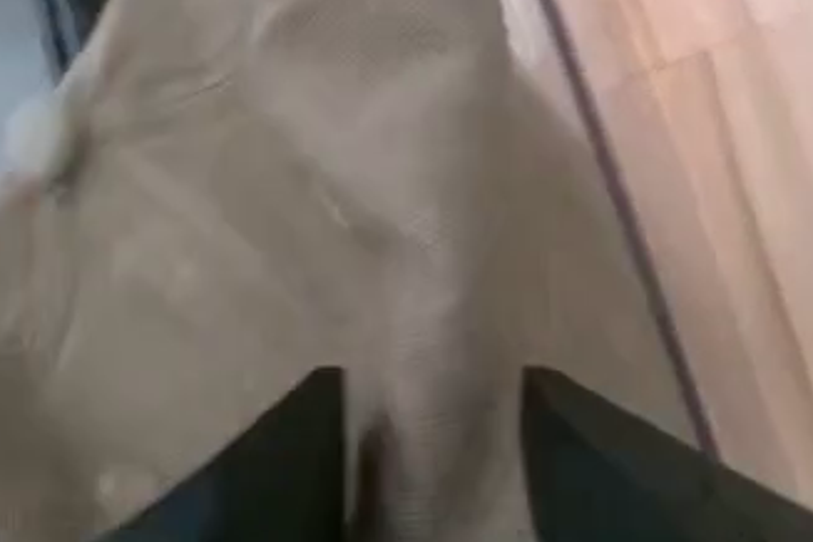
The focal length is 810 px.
### Gripper needs to face the tan hat at (284, 212). What's the shift across and up/down? I need it in cm. Number only. Positive means left and up.
(+2.4, +1.6)

### How much more must the gripper move forward for its fingers to be level with the tan hat at (284, 212)? I need it in cm. Number only.
4.1

